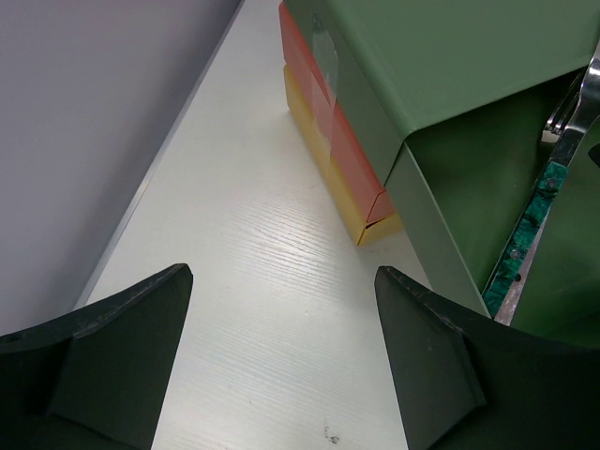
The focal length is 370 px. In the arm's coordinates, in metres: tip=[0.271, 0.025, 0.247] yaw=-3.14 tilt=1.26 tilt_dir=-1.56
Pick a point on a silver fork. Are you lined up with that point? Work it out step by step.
Silver fork: pixel (576, 112)
Going straight down, the gripper lands at: (293, 334)
Offset right in the picture ≈ 0.187 m
Offset up in the picture ≈ 0.122 m
Picture right, in the arm's axes = (cos(yaw), sin(yaw)) = (cos(-3.14), sin(-3.14)) = (-1.000, -0.002)
Picture up, in the arm's axes = (-sin(yaw), cos(yaw)) = (0.002, -1.000)
Move = offset right × picture right + offset up × picture up = 0.187 × (-1.000, -0.002) + 0.122 × (0.002, -1.000) = (-0.187, -0.122) m
Goal = tip + move = (0.271, 0.025) + (-0.187, -0.122) = (0.084, -0.097) m
Length of the move = √((-0.187)² + (-0.122)²) = 0.223 m
Lined up (within 0.02 m)? 0.223 ≥ 0.02, so no
